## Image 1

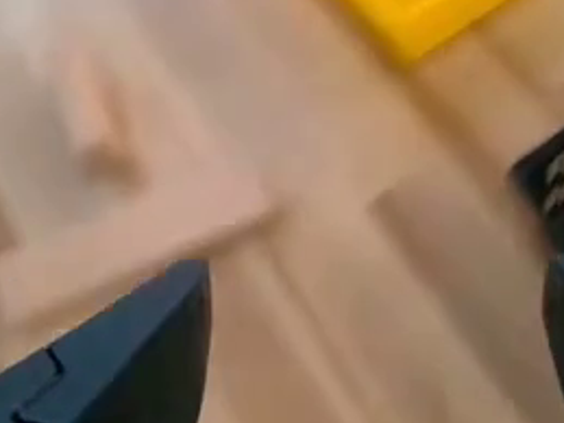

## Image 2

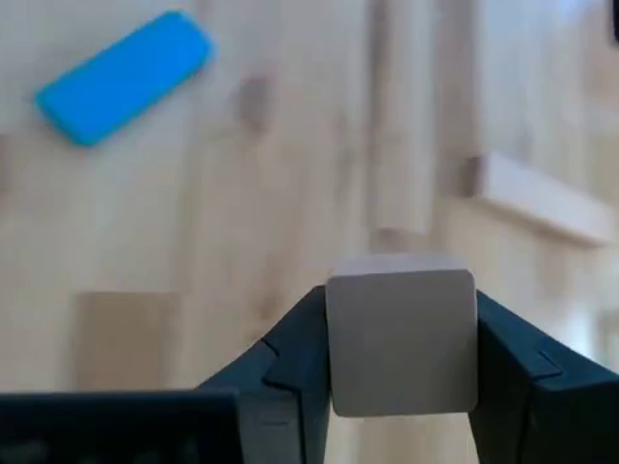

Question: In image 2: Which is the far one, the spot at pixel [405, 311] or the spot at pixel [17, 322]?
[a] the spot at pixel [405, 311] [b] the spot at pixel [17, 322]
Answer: b

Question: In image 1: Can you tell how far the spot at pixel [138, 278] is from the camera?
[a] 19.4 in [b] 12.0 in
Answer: b

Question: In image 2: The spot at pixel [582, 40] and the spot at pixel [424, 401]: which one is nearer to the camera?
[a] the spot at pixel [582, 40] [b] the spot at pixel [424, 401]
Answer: b

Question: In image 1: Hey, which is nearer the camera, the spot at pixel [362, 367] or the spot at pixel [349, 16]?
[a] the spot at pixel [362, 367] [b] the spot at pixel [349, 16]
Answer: a

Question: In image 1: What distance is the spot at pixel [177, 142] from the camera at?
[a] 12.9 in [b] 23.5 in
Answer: a

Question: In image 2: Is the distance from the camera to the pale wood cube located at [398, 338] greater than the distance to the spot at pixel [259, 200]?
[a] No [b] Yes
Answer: a

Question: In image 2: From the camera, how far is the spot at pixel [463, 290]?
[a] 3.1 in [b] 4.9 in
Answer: a

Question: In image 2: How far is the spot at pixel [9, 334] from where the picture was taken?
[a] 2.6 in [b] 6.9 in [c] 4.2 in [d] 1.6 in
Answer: b

